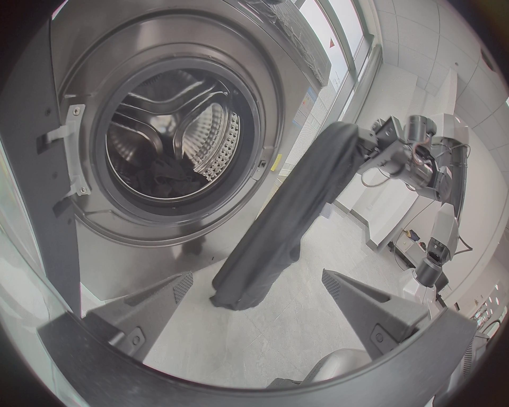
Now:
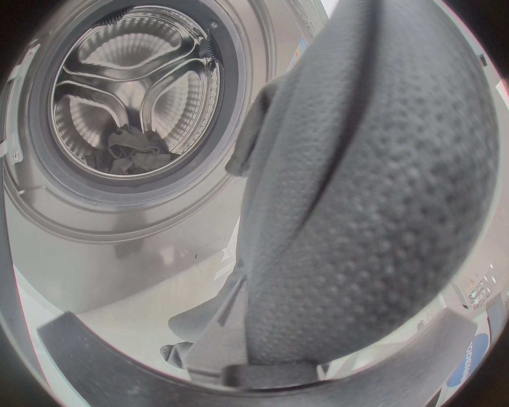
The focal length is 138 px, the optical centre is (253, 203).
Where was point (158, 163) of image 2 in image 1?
[192, 188]
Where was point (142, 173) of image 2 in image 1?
[181, 196]
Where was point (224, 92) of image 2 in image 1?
[243, 139]
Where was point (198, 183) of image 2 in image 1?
[222, 207]
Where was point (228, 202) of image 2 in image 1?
[243, 218]
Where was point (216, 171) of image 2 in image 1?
[235, 198]
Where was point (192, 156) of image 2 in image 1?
[217, 185]
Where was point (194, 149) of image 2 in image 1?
[219, 180]
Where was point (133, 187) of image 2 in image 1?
[175, 208]
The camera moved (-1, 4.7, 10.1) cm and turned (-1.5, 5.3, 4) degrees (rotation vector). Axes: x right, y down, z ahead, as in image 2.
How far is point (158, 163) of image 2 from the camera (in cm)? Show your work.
In image 1: (192, 188)
Lens distortion: too large to triangulate
Depth by eye ≈ 25.1 cm
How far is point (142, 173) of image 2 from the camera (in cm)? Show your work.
In image 1: (181, 196)
Lens distortion: too large to triangulate
Depth by eye ≈ 22.3 cm
